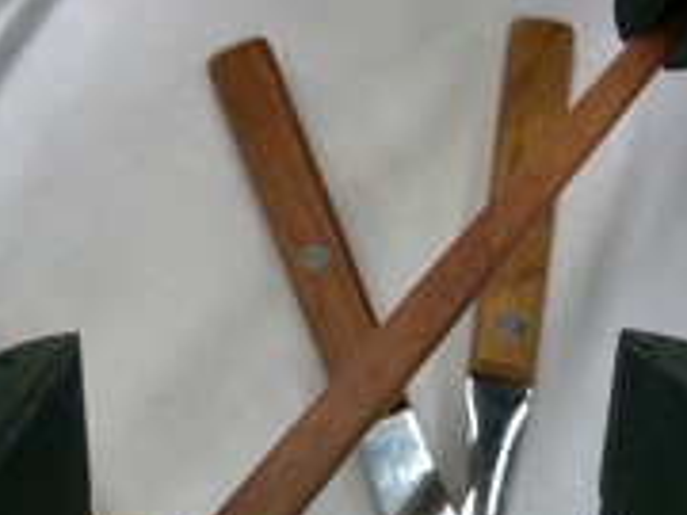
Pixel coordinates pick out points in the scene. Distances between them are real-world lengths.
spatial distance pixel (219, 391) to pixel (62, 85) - 9 centimeters
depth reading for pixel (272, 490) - 9 centimeters
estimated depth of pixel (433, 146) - 21 centimeters
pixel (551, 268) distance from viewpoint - 19 centimeters
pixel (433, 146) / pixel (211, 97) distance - 6 centimeters
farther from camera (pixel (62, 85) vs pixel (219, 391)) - Pixel (62, 85)
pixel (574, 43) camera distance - 21 centimeters
